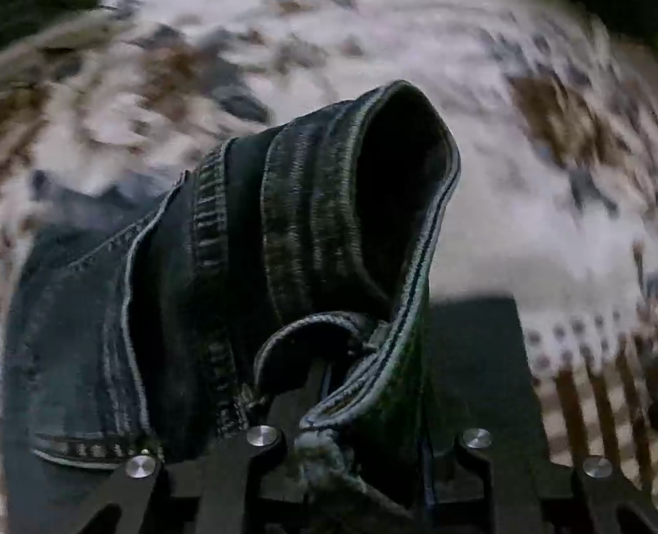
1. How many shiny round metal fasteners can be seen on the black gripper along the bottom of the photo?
There are four shiny round fasteners.
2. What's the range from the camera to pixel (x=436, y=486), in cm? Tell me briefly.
6.6 centimetres from the camera.
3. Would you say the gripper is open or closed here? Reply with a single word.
Open
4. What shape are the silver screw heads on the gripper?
Round, like small discs
